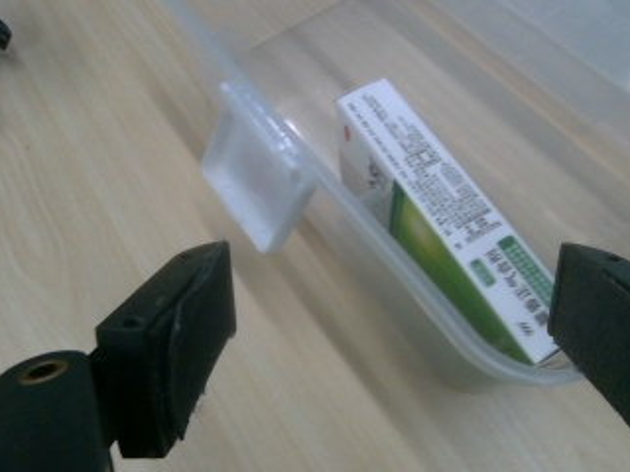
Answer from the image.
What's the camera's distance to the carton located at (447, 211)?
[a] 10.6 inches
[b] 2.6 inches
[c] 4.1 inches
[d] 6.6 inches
d
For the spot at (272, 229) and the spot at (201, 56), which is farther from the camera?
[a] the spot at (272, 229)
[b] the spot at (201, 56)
b
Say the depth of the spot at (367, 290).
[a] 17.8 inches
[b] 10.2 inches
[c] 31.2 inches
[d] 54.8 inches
b
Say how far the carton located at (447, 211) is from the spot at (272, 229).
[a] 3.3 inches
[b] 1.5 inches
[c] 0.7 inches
a
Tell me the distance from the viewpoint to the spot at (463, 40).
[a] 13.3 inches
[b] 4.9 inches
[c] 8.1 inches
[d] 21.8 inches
a
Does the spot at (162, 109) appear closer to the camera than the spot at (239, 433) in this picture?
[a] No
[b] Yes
a
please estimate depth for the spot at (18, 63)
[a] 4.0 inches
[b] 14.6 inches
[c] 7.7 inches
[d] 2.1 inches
b
